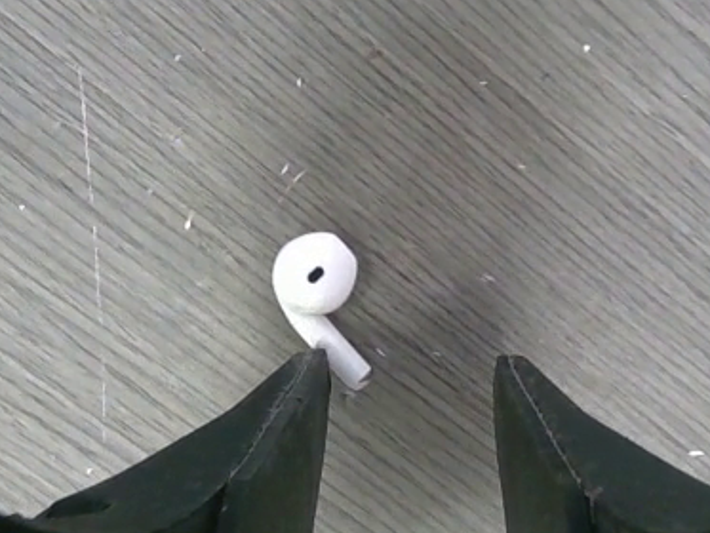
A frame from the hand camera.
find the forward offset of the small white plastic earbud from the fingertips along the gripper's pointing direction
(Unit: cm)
around 1.5 centimeters
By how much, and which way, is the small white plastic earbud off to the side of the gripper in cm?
1.9 centimeters to the left
